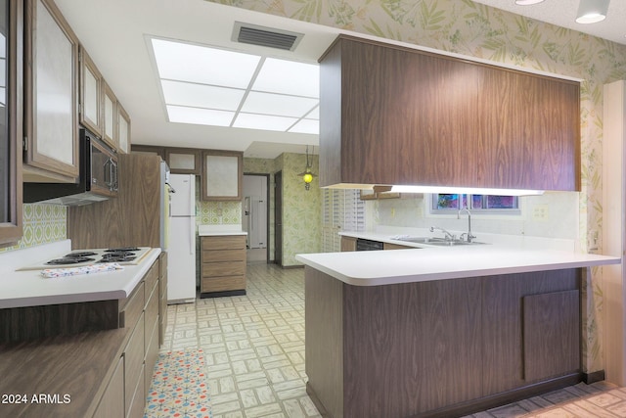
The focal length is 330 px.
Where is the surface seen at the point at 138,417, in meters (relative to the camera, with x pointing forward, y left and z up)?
(1.68, 0.90, -1.07)

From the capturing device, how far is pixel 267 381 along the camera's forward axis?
2.35 m

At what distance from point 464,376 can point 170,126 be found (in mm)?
3765

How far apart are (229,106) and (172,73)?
779 millimetres

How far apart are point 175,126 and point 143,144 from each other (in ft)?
4.13

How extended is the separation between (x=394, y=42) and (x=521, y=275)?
1.63 meters

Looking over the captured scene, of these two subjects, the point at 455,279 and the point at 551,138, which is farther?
the point at 551,138

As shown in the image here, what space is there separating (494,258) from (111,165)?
9.33 feet

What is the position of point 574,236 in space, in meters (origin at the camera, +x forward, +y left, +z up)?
(2.40, -1.93, -0.20)

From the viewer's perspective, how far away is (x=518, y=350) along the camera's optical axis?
2.08 m

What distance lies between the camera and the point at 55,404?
32.5 inches

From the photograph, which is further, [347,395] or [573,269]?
[573,269]

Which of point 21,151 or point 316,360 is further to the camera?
point 316,360

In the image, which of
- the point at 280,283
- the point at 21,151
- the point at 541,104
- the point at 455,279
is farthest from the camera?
the point at 280,283

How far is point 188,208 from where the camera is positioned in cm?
431

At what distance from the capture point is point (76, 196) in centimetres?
211

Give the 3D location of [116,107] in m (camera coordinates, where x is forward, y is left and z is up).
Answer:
(2.84, 1.71, 0.89)

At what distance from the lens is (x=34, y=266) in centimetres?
182

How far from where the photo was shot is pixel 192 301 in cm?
439

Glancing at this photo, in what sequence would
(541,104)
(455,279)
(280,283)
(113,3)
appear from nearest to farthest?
(113,3)
(455,279)
(541,104)
(280,283)

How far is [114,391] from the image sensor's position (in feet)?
3.77

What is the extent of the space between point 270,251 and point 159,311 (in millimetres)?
4561

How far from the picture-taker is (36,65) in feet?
4.39
